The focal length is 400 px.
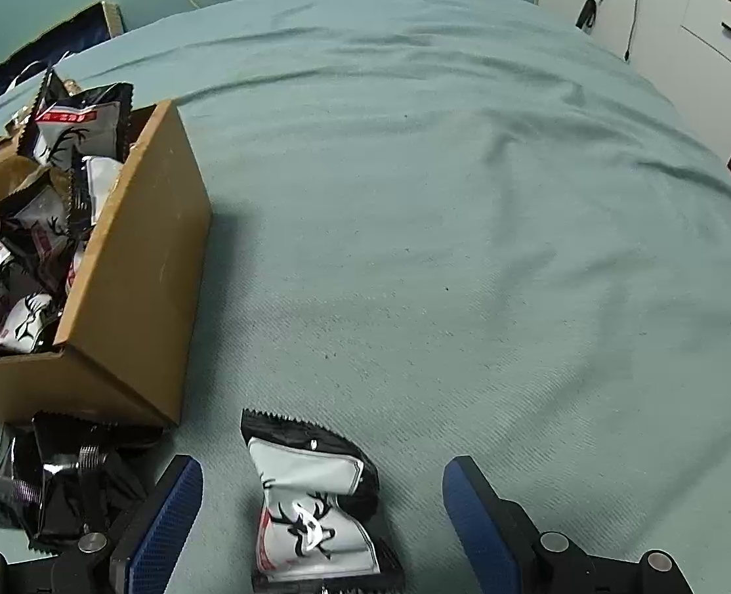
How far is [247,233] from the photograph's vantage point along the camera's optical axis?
191 millimetres

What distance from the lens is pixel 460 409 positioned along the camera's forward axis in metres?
0.138

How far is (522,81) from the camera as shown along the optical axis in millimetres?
293

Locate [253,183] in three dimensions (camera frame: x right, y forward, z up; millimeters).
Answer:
(-61, 215, 65)

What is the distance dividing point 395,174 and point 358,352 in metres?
0.109

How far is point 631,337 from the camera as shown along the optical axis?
15.3 cm

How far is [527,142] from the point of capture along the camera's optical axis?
9.21 inches

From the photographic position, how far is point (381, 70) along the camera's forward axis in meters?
0.300

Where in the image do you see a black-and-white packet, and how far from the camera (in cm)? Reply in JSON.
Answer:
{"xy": [310, 528], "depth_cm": 9.8}

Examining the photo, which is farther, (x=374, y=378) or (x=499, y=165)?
(x=499, y=165)

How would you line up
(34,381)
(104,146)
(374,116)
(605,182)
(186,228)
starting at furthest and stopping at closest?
1. (374,116)
2. (605,182)
3. (186,228)
4. (104,146)
5. (34,381)

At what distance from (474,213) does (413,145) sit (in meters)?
0.065

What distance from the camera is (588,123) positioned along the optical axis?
25.5 cm

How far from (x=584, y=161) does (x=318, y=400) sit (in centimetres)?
22.4

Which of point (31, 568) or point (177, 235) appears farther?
point (177, 235)

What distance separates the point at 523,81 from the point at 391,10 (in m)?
0.252

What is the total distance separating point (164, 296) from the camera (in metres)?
0.132

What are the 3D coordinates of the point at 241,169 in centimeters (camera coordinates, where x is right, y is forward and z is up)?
(-7.1, 22.4, 7.8)
